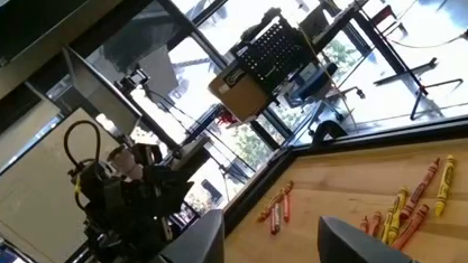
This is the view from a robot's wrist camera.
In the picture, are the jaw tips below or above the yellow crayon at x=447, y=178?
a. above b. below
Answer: b
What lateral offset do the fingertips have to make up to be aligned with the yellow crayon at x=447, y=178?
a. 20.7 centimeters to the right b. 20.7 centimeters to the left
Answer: a
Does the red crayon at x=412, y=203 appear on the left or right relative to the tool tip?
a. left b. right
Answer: b
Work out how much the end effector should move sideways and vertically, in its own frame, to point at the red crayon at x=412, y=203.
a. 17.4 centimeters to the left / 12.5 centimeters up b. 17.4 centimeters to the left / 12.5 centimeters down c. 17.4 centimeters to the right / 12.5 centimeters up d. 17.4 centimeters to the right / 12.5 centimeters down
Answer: d
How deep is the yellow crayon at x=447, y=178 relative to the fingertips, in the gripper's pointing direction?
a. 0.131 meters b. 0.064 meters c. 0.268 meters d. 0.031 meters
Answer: c
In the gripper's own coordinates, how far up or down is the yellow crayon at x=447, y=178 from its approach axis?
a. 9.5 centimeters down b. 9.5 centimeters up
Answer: a
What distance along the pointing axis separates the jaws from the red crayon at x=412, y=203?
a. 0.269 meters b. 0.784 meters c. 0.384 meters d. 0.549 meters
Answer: a
